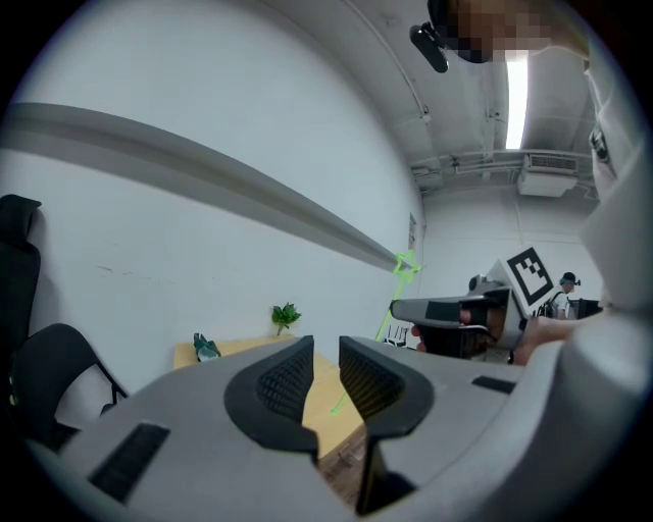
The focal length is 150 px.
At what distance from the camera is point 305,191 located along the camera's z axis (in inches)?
28.82

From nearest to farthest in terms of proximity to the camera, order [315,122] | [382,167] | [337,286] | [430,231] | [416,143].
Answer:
[315,122] < [337,286] < [382,167] < [416,143] < [430,231]

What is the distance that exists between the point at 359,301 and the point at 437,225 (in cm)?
245.5

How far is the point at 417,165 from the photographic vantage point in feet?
7.255

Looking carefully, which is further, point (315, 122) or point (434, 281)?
point (434, 281)

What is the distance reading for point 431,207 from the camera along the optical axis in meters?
2.782

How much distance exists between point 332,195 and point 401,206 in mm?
1362

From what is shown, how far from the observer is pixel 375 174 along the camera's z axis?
1303 millimetres

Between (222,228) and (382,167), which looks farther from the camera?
(382,167)

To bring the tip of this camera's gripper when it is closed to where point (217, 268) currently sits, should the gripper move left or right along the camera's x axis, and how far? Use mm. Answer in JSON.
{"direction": "left", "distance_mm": 501}

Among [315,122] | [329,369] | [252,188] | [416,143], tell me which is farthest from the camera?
[416,143]

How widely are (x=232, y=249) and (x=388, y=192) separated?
5.074ft

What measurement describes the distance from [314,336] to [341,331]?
31.5 centimetres

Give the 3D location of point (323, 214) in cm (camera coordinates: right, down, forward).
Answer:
(-2.1, -28.7, 92.7)

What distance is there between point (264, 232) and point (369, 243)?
94.7 cm

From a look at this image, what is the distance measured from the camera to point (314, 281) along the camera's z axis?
1.029 meters

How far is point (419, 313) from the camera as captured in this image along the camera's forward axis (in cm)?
14.8

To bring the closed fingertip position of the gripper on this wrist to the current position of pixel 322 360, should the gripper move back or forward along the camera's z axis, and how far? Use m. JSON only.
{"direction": "forward", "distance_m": 0.562}

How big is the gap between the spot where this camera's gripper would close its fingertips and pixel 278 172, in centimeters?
71.3

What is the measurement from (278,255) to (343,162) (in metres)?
0.762

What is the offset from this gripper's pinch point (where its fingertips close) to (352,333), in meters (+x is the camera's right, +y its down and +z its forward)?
(0.235, 0.656, 1.290)

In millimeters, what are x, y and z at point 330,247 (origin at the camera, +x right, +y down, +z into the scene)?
(19, -101, 1122)

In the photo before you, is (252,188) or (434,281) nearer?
(252,188)

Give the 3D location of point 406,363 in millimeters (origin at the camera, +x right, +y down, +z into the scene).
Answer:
(39, 50, 62)

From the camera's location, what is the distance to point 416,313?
15.0cm

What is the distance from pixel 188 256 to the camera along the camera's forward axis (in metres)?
0.514

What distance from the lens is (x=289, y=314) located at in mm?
850
